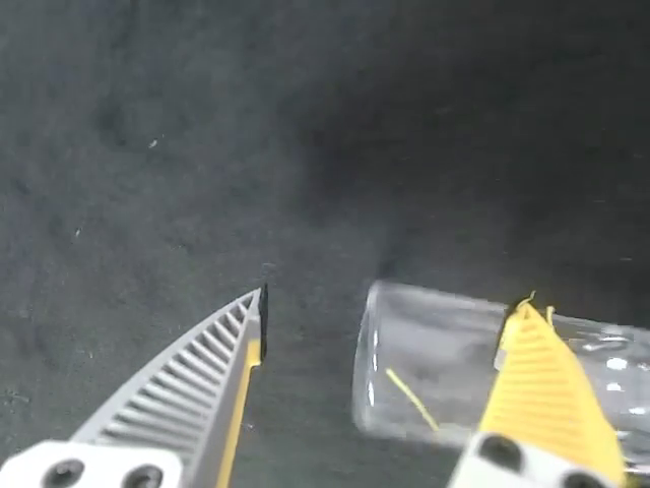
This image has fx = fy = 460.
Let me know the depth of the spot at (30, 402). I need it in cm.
roughly 19.2 cm
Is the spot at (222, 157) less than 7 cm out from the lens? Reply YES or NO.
NO
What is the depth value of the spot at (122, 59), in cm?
roughly 13.8 cm
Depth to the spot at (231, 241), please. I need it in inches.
roughly 5.9 in
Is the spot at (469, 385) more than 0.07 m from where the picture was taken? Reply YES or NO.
YES
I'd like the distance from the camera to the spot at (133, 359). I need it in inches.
roughly 6.9 in
